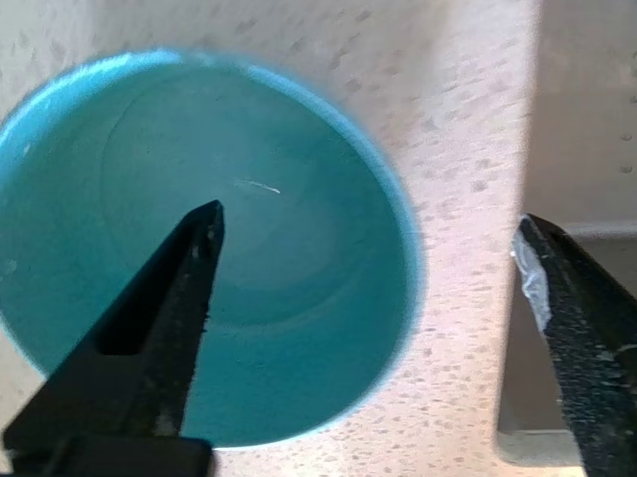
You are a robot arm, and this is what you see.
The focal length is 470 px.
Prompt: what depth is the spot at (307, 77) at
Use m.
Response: 0.163 m.

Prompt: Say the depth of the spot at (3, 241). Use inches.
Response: 5.2 in.

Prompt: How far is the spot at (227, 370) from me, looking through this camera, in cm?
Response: 17.4 cm.

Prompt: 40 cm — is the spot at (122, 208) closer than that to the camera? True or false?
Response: True.

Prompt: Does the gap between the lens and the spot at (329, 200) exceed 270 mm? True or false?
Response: False.

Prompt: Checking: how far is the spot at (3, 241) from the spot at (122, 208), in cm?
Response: 4.5 cm.

